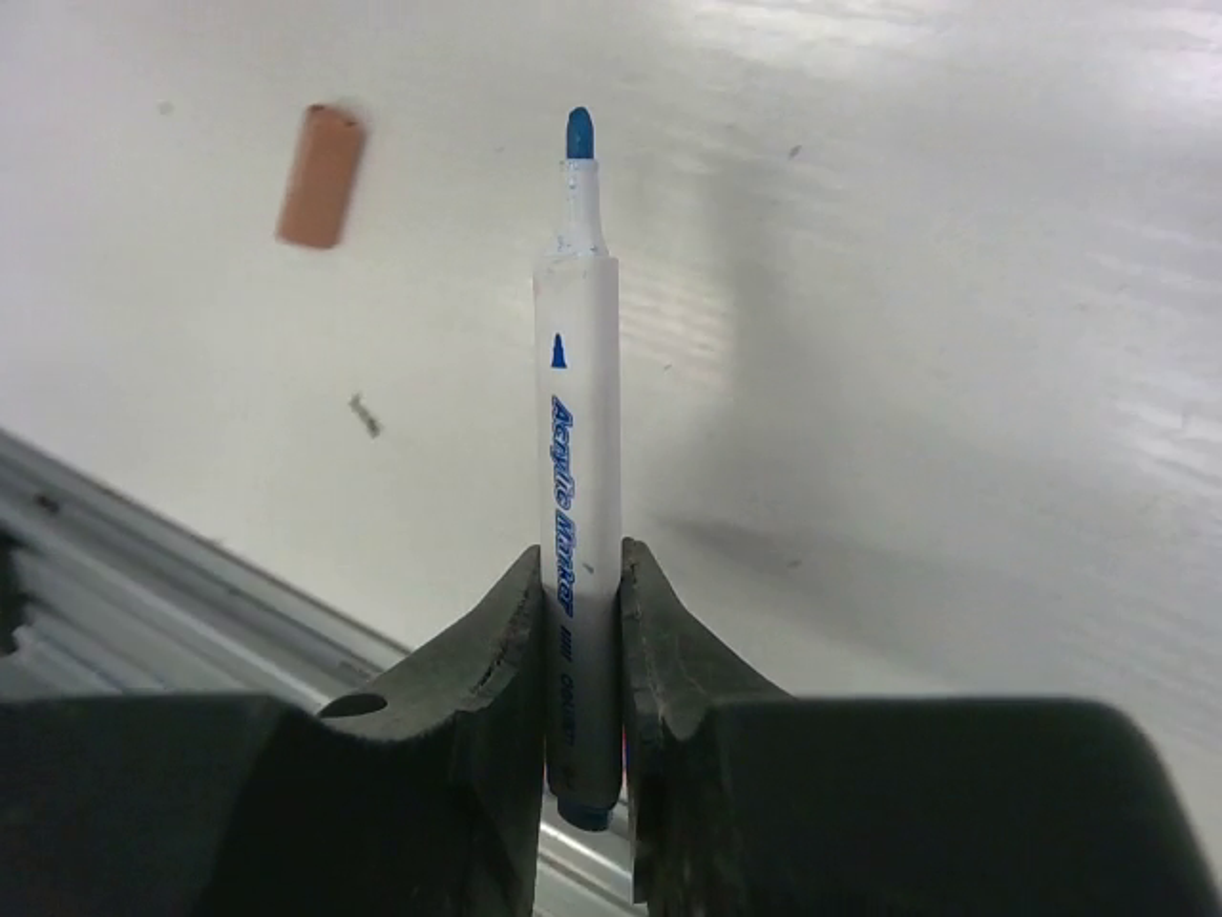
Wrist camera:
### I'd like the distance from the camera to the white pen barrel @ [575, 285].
10.5 centimeters.

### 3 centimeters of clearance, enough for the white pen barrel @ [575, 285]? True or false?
True.

